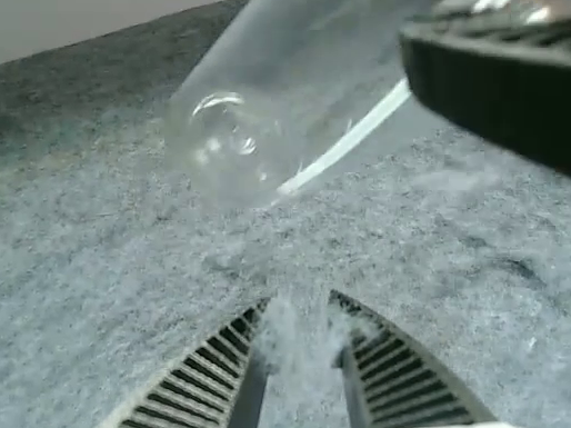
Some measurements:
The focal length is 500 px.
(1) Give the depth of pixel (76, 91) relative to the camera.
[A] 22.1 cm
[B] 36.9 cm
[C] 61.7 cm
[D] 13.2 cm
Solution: [B]
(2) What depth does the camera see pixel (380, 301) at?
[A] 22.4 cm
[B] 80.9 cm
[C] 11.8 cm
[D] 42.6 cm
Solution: [A]
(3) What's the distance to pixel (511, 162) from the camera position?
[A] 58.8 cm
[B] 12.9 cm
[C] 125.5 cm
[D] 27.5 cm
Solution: [D]
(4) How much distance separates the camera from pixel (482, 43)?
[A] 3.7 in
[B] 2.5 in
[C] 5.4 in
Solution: [B]
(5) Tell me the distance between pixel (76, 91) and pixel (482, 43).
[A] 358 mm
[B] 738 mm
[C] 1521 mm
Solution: [A]
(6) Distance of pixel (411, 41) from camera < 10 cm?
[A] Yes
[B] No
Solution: [A]
